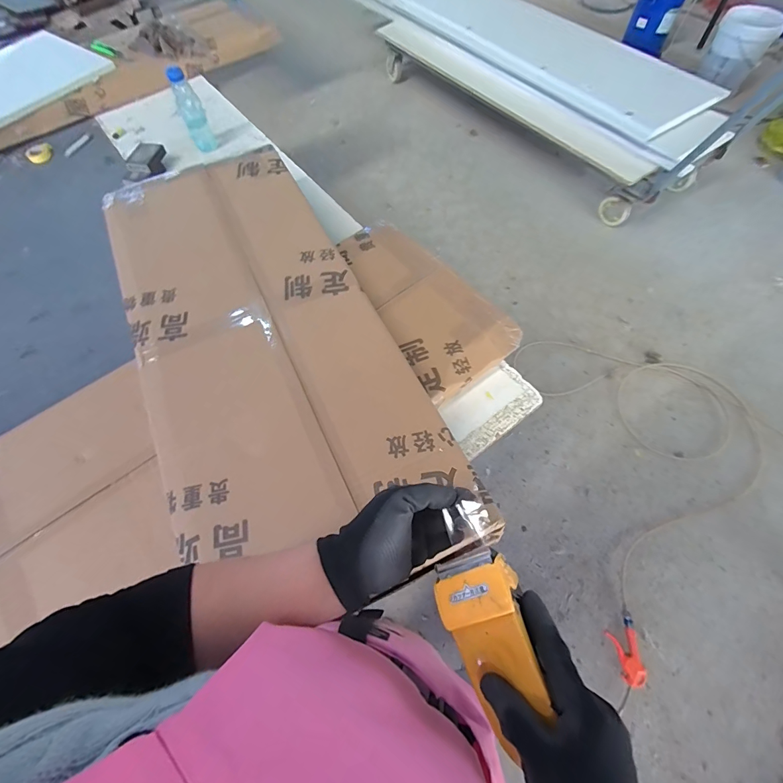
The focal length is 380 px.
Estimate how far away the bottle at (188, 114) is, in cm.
108.9
